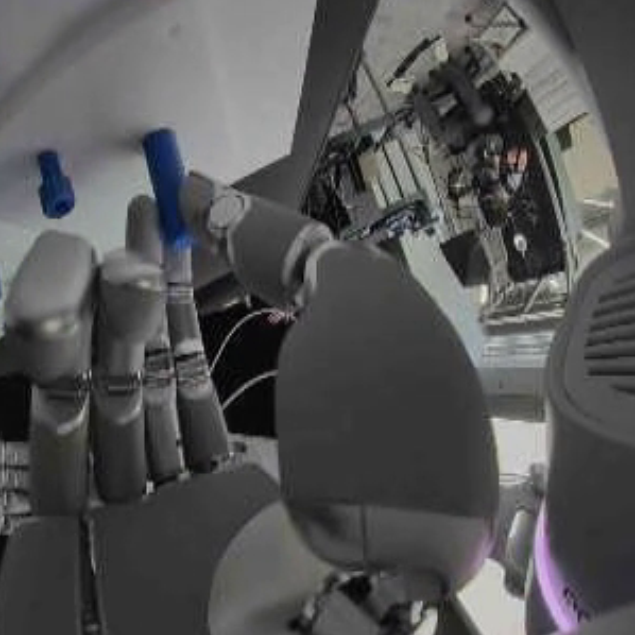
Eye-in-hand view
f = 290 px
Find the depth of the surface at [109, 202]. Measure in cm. approximately 12.5 cm
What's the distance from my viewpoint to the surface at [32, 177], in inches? approximately 2.7 in
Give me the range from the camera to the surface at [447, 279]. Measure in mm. approximately 3577 mm
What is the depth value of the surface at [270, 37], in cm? approximately 9.6 cm
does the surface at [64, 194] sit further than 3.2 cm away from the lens yep
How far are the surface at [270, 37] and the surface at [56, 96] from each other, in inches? approximately 3.4 in
